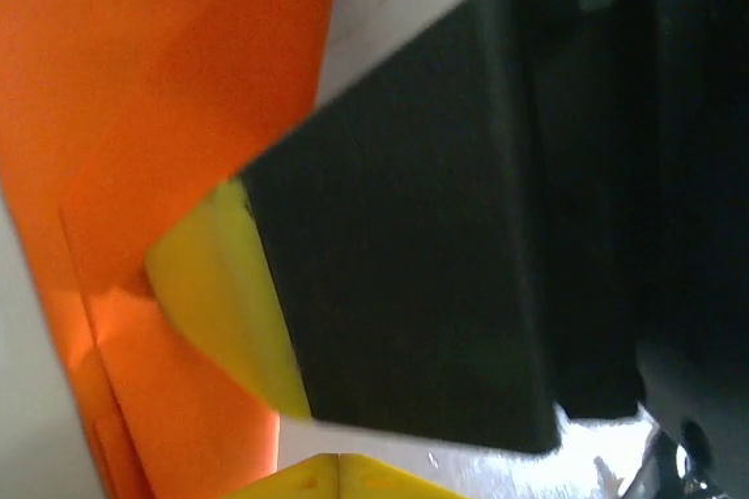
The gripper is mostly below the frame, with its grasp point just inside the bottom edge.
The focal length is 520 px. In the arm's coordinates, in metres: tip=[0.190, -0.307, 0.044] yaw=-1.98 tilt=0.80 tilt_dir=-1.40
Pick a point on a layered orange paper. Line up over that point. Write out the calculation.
Layered orange paper: at (126, 94)
Spot straight below the gripper: (260, 444)
Offset right in the picture ~ -0.027 m
Offset up in the picture ~ 0.071 m
Picture right, in the arm's axes = (cos(yaw), sin(yaw)) = (cos(-1.98), sin(-1.98)) = (-0.398, -0.917)
Picture up, in the arm's axes = (-sin(yaw), cos(yaw)) = (0.917, -0.398)
Move = offset right * picture right + offset up * picture up = -0.027 * (-0.398, -0.917) + 0.071 * (0.917, -0.398) = (0.076, -0.003) m
Target = tip + move = (0.190, -0.307) + (0.076, -0.003) = (0.266, -0.310) m
Length of the move = sqrt(0.076**2 + (-0.003)**2) = 0.076 m
Lined up before the move (within 0.02 m)? 0.076 >= 0.02, so no
